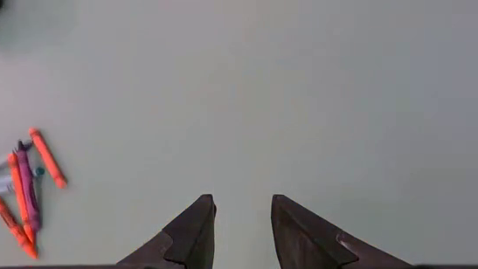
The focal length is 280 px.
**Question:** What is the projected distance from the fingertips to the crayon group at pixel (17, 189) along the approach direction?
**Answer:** Approximately 15.2 cm.

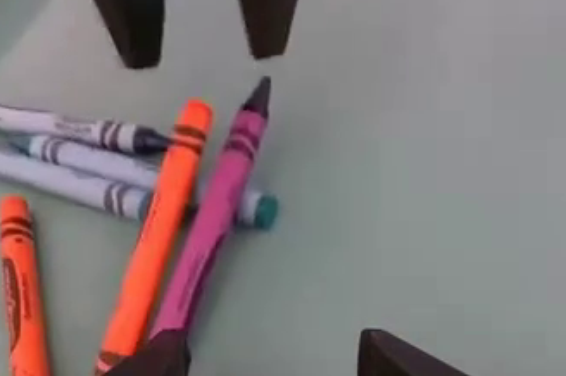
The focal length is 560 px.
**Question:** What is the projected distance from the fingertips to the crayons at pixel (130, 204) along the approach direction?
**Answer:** Approximately 5.1 cm.

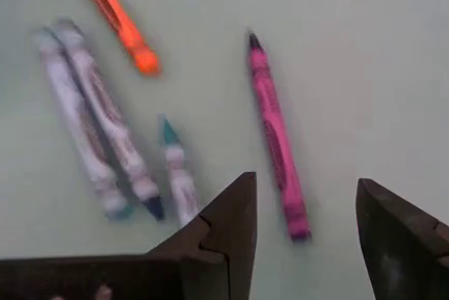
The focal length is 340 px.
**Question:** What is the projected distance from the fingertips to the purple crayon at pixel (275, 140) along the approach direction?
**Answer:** Approximately 3.6 cm.

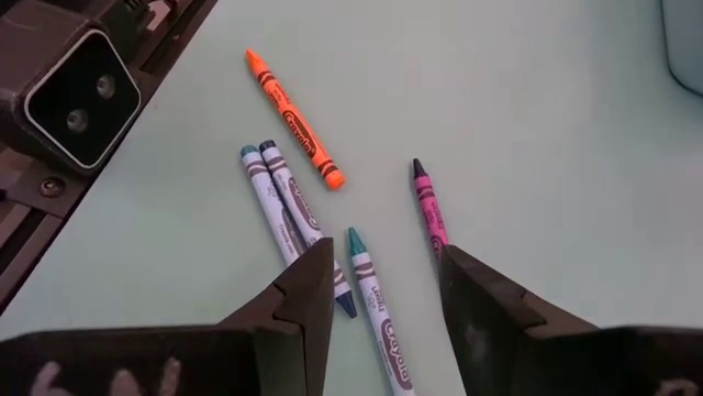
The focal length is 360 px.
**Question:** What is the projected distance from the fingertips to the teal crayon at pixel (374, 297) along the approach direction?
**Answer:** Approximately 3.7 cm.

